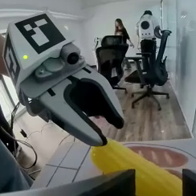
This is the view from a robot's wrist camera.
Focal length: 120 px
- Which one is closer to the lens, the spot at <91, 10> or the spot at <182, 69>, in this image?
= spot at <182, 69>
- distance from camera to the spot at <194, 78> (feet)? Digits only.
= 2.7
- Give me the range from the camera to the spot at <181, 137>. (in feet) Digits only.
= 3.1
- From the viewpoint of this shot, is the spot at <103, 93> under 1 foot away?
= yes
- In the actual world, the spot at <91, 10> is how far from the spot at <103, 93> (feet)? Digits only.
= 13.9
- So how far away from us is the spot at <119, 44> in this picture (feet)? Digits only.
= 5.2
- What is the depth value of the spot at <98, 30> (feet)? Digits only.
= 12.0
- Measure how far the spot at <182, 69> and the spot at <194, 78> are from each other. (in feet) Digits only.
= 1.6
